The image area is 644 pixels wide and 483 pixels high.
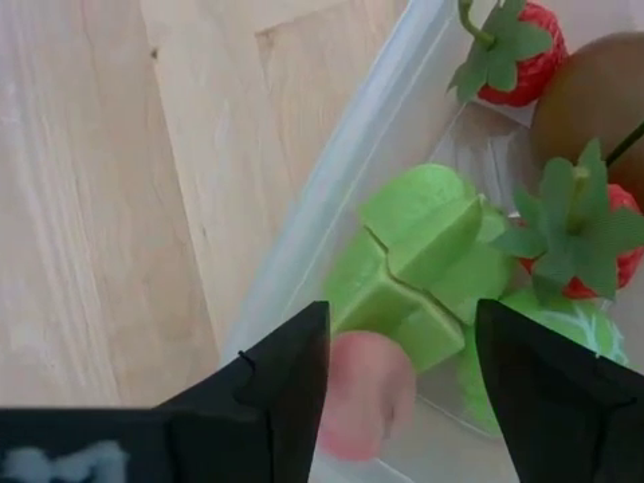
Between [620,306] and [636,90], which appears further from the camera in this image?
[620,306]

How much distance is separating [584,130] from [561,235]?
0.035m

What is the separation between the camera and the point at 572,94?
118mm

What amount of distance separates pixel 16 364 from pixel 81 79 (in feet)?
0.420

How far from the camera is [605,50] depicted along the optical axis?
4.57 inches

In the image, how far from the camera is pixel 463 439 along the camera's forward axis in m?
0.153

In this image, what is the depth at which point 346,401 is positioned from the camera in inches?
4.36

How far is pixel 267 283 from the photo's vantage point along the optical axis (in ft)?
0.578

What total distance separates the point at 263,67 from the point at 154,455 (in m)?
0.172

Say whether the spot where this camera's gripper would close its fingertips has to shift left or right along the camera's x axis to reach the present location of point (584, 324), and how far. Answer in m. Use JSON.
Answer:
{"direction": "right", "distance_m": 0.048}

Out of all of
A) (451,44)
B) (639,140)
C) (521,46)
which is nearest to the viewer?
(639,140)

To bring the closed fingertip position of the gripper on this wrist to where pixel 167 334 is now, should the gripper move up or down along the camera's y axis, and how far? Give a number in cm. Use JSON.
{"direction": "down", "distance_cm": 1.9}

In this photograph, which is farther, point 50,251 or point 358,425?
point 50,251

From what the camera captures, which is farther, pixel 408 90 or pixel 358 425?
pixel 408 90

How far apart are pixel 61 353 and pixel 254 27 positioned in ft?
0.530

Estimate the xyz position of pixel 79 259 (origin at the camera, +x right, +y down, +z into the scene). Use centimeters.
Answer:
(-10.4, 0.8, 19.6)

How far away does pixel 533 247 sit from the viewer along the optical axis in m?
0.105

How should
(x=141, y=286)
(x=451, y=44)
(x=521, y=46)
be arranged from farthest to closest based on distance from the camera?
(x=141, y=286) → (x=451, y=44) → (x=521, y=46)

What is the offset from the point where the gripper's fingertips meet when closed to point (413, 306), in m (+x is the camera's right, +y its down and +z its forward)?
(0.006, -0.001, 0.012)

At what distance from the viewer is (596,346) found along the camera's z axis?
10.7cm

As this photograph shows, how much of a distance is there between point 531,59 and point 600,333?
3.22 inches

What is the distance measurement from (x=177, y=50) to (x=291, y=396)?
172 mm

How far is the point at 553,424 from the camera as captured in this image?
0.066m

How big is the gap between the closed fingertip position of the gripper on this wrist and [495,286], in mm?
30

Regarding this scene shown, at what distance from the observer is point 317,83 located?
0.581 feet

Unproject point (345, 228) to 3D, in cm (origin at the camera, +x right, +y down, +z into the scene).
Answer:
(1.0, -0.5, 17.0)

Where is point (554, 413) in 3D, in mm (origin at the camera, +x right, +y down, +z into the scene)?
(37, 28, 66)
